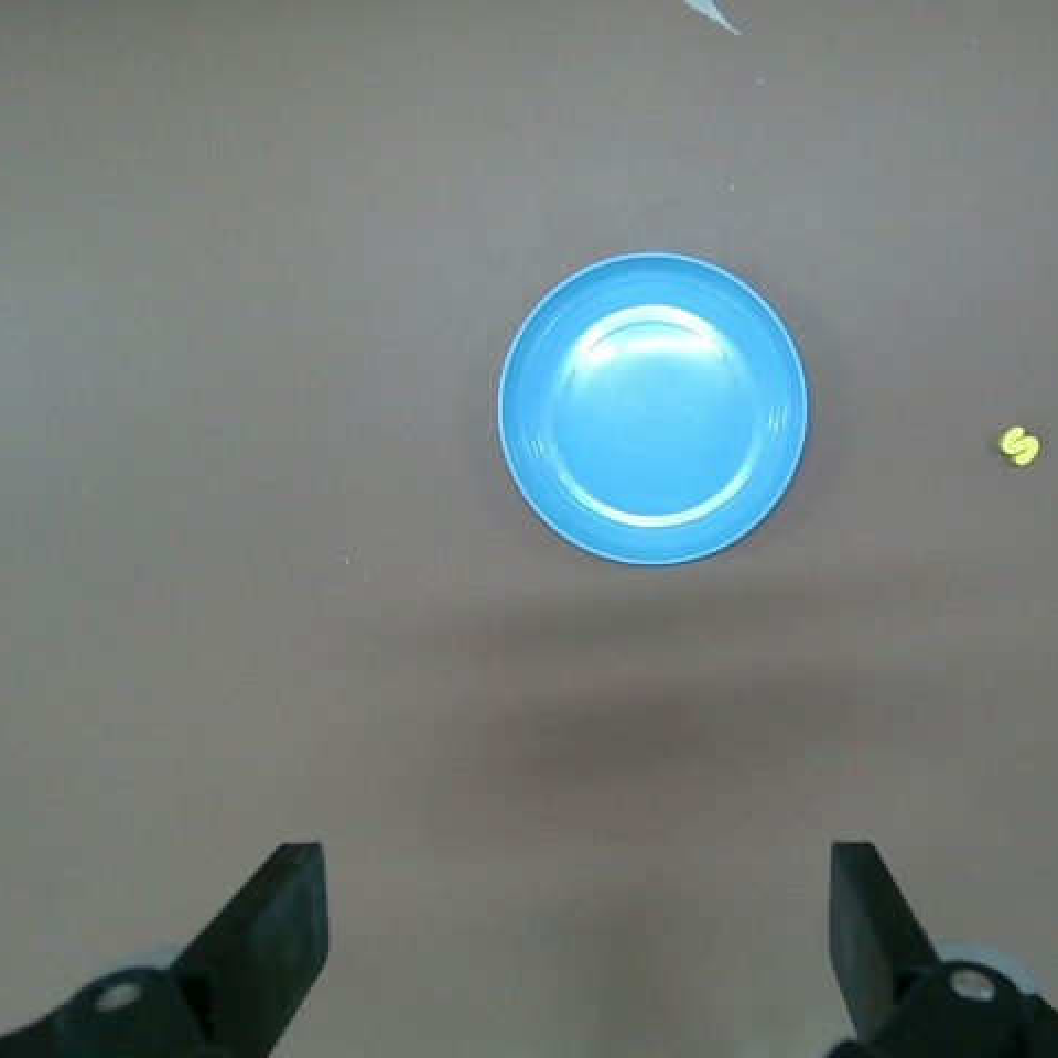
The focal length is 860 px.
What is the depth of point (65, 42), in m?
0.543
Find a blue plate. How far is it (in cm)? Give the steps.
Location: (655, 397)
Edges: (653, 254), (653, 563)
Apparent size = 563 - 254 = 309 px
Real size ≈ 19.7 cm
Distance from the camera = focal length × real size / apparent size = 860 × 19.7 / 309 = 54.8 cm
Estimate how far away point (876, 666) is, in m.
0.592
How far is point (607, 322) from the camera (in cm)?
55.3
